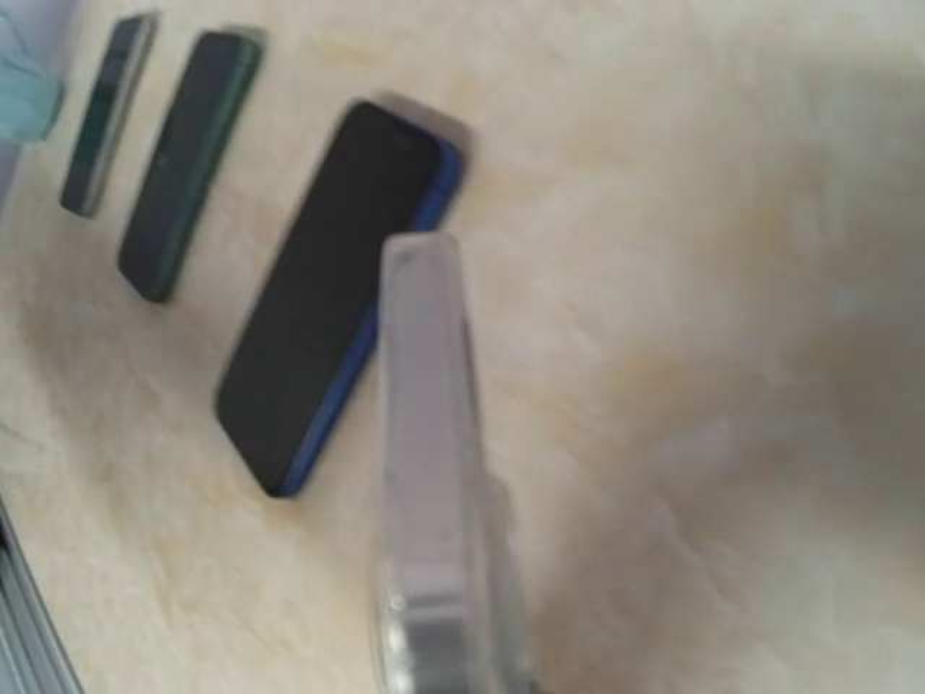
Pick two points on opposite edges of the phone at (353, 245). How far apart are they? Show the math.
Actual size ≈ 14.4 cm
Edge pixels: (246, 461), (414, 124)
Size in the image = sqrt((414 - 246)^2 + (461 - 124)^2) = 377 px
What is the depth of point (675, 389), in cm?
18.1
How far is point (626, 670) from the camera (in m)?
0.176
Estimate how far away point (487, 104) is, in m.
0.242
